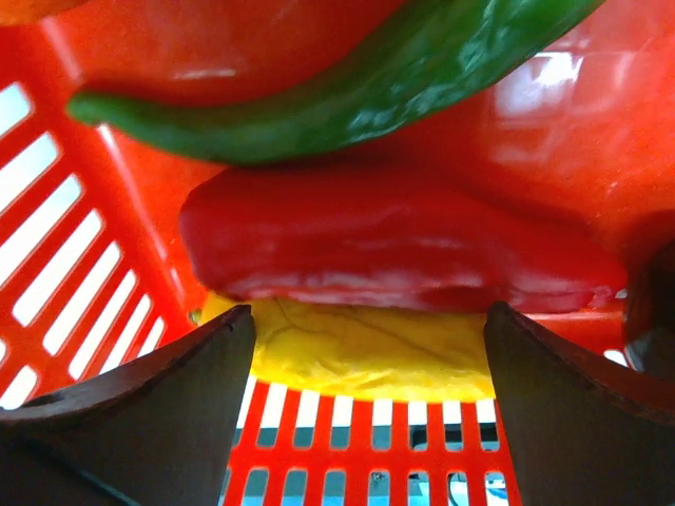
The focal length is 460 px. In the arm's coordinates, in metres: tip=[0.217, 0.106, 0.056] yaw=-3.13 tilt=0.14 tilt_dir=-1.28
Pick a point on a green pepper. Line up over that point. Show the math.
Green pepper: pixel (347, 94)
Where the gripper would land: (369, 311)
Gap right in the picture ≈ -0.004 m
Gap up in the picture ≈ 0.068 m
Picture right, in the arm's axes = (cos(yaw), sin(yaw)) = (cos(-3.13), sin(-3.13)) = (-1.000, -0.012)
Picture up, in the arm's axes = (-sin(yaw), cos(yaw)) = (0.012, -1.000)
Move = gap right · picture right + gap up · picture up = -0.004 · (-1.000, -0.012) + 0.068 · (0.012, -1.000) = (0.005, -0.068) m
Target = tip + move = (0.217, 0.106) + (0.005, -0.068) = (0.222, 0.038) m
Distance to move = √(0.005² + (-0.068)²) = 0.068 m
Lined up already (within 0.02 m)? 0.068 ≥ 0.02, so no
